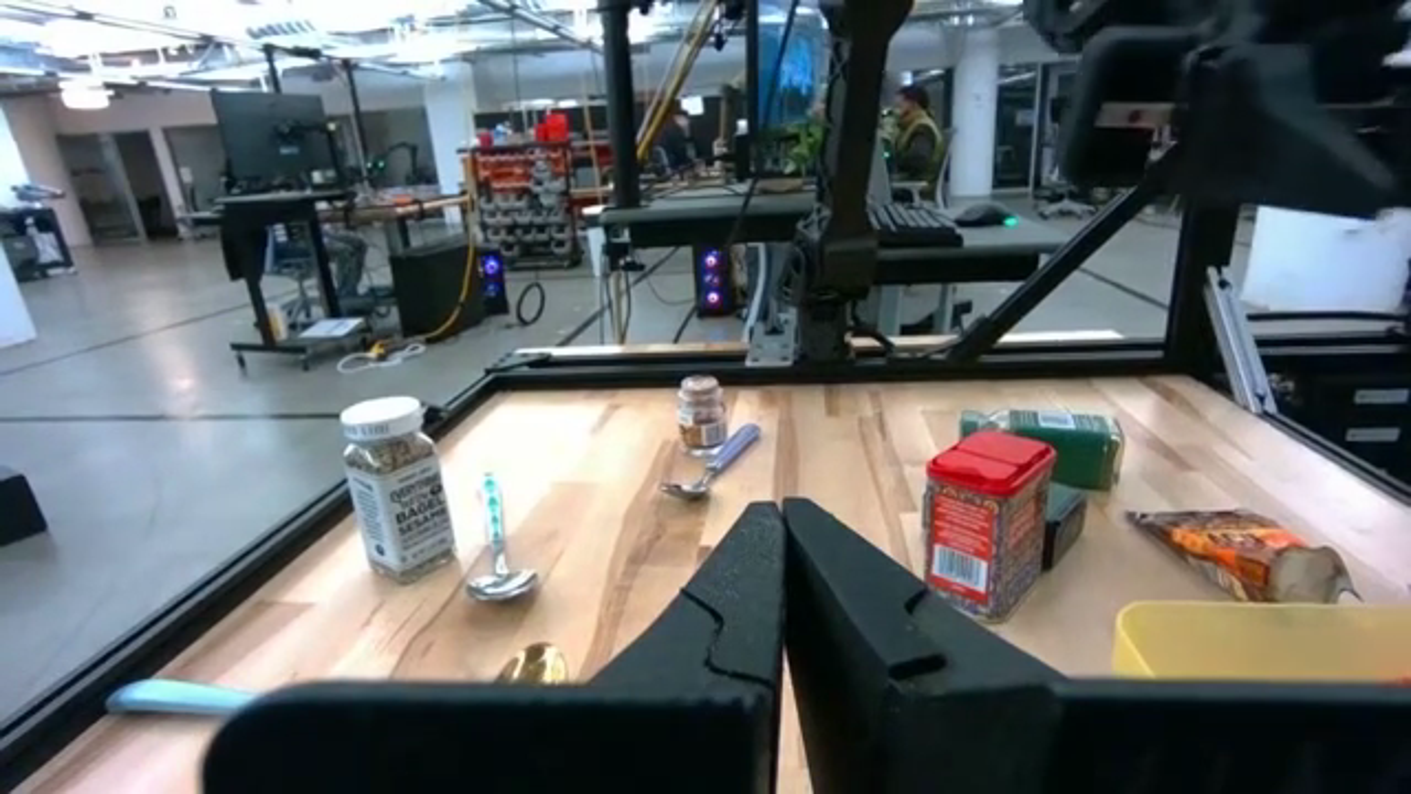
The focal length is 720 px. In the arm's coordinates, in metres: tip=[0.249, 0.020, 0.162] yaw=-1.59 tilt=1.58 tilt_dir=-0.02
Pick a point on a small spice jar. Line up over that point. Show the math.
Small spice jar: pixel (389, 455)
Where the gripper would land: below the image
Gap right in the image ~ -0.212 m
Gap up in the image ~ 0.292 m
Image right, in the arm's axes = (cos(yaw), sin(yaw)) = (cos(-1.59), sin(-1.59)) = (-0.019, -1.000)
Image up, in the arm's axes = (-sin(yaw), cos(yaw)) = (1.000, -0.019)
Move = gap right * image right + gap up * image up = -0.212 * (-0.019, -1.000) + 0.292 * (1.000, -0.019) = (0.296, 0.206) m
Target = tip + move = (0.249, 0.020) + (0.296, 0.206) = (0.545, 0.226) m
Length of the move = sqrt(0.296**2 + 0.206**2) = 0.361 m
Already lined up (within 0.02 m)? 0.361 >= 0.02, so no
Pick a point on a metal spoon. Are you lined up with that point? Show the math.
Metal spoon: pixel (688, 492)
Where the gripper would land: below the image
Gap right in the image ~ -0.041 m
Gap up in the image ~ 0.369 m
Image right, in the arm's axes = (cos(yaw), sin(yaw)) = (cos(-1.59), sin(-1.59)) = (-0.019, -1.000)
Image up, in the arm's axes = (-sin(yaw), cos(yaw)) = (1.000, -0.019)
Move = gap right * image right + gap up * image up = -0.041 * (-0.019, -1.000) + 0.369 * (1.000, -0.019) = (0.370, 0.034) m
Target = tip + move = (0.249, 0.020) + (0.370, 0.034) = (0.619, 0.054) m
Length of the move = sqrt(0.370**2 + 0.034**2) = 0.372 m
Lined up (within 0.02 m)? 0.372 >= 0.02, so no
